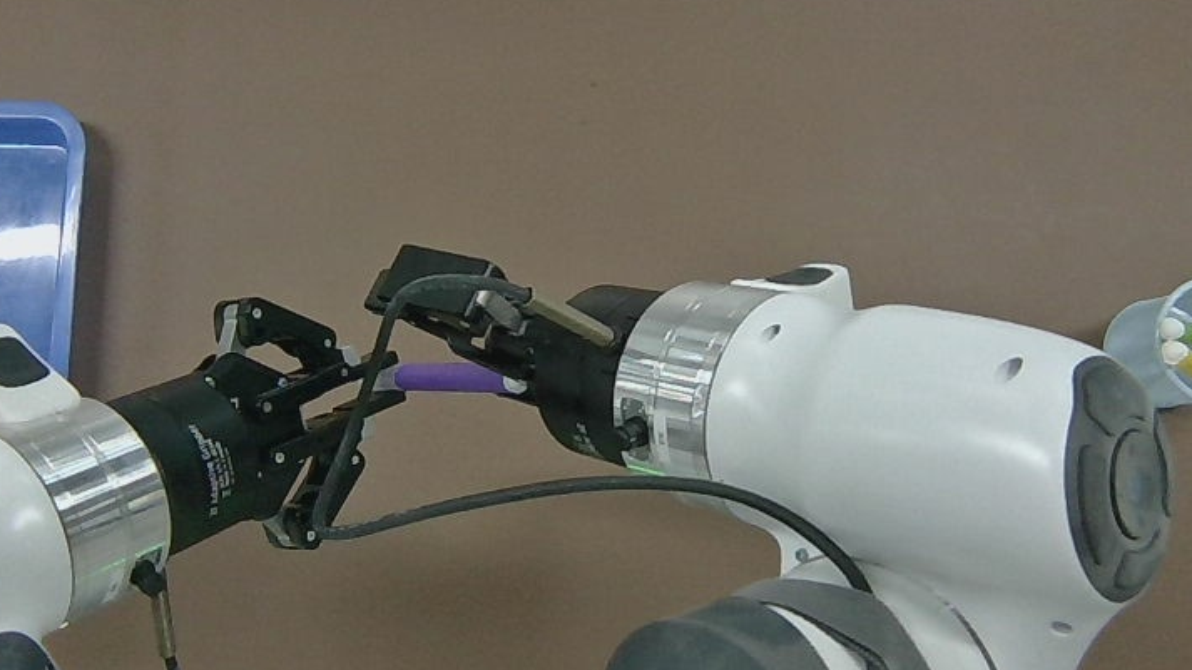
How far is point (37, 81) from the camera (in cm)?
89.5
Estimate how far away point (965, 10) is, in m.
0.92
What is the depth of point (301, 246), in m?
0.89
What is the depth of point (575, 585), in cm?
85.1
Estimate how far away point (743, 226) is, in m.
0.89
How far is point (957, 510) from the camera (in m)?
0.34
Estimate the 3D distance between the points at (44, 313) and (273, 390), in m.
0.40
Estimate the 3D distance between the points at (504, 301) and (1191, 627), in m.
0.66
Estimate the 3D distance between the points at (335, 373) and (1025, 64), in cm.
61.8
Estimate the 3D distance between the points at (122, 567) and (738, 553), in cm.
49.6
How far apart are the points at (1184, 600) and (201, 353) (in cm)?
76.1
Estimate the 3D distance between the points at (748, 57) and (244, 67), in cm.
39.9
